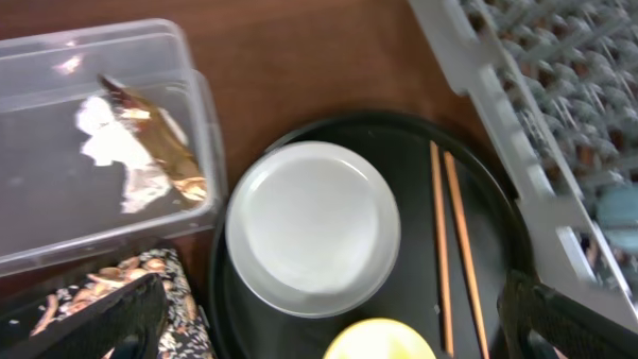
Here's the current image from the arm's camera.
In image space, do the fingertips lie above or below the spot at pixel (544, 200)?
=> below
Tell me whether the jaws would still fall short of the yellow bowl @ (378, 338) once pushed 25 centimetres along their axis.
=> no
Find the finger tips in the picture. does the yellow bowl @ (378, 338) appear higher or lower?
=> lower
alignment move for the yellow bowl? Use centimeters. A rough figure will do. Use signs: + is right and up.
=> (5, -24)
